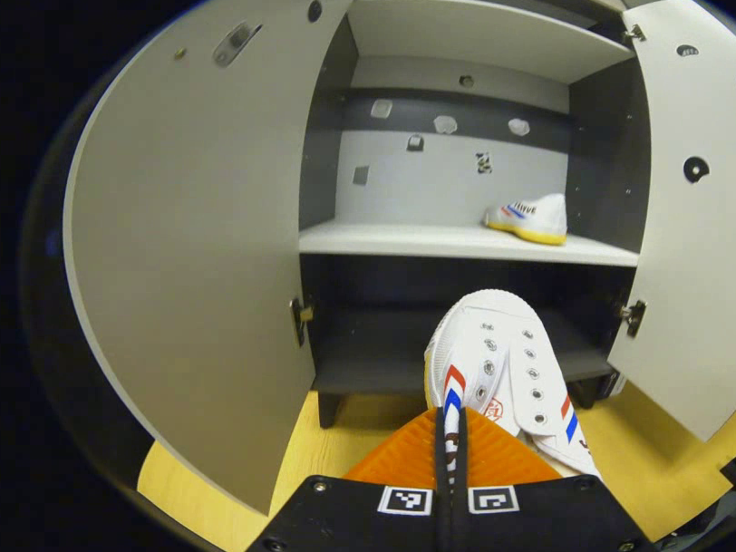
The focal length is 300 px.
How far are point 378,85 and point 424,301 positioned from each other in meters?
0.53

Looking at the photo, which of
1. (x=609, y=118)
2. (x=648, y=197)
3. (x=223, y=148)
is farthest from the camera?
(x=609, y=118)

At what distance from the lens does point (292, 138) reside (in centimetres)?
25.3

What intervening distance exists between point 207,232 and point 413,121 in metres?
0.50

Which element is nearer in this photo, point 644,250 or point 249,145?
point 249,145

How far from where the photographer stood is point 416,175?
542mm

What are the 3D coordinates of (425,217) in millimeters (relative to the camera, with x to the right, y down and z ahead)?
(114, -135, 573)

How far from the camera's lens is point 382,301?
2.005ft

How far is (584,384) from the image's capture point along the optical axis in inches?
13.93

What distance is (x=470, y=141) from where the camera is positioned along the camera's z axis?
19.65 inches

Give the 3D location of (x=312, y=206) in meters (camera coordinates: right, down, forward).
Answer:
(-0.089, -0.118, 0.427)

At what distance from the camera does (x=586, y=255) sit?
0.934 feet

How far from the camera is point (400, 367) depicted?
40.4 centimetres

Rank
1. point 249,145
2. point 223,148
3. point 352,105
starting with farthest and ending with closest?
point 352,105
point 249,145
point 223,148

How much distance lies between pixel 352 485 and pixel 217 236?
169 millimetres

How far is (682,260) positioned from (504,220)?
27.0 cm

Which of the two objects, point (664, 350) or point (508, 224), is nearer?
point (664, 350)

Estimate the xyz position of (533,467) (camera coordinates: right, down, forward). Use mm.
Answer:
(54, 81, 71)

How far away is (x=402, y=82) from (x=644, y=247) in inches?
22.10

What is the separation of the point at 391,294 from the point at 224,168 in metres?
0.48

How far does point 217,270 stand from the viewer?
0.17 m

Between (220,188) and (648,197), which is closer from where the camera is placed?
(220,188)

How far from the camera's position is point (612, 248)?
1.061 feet
